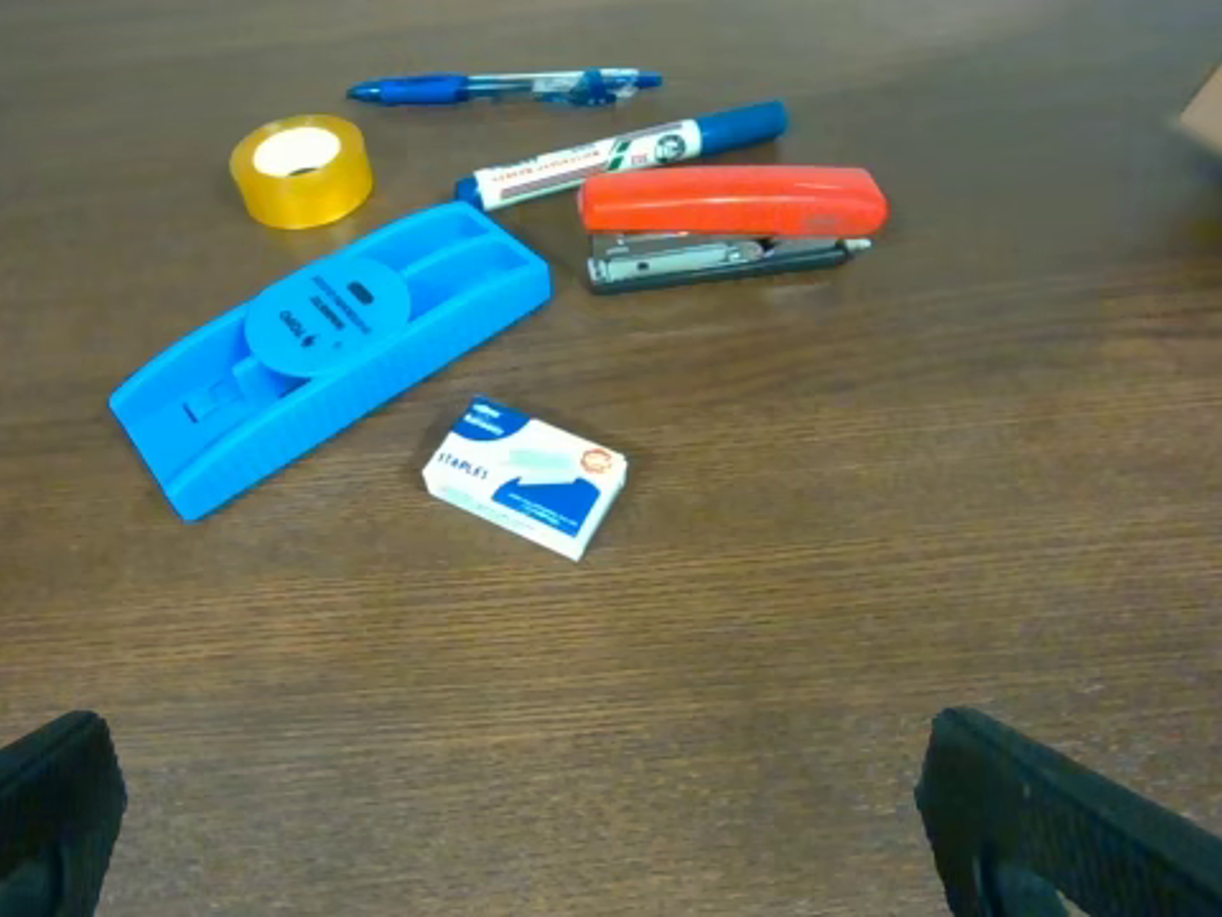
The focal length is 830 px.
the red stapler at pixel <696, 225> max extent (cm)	10
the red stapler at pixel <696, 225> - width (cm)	4
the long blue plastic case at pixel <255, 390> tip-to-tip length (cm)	14
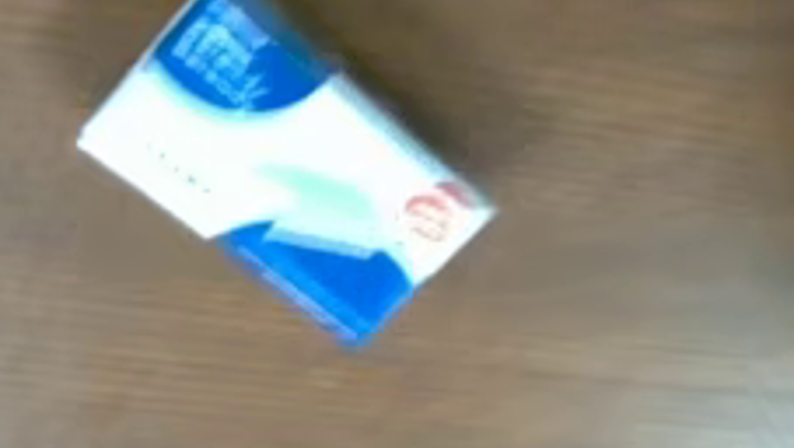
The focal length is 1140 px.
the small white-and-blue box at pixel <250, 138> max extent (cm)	5
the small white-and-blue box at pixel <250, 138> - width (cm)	3
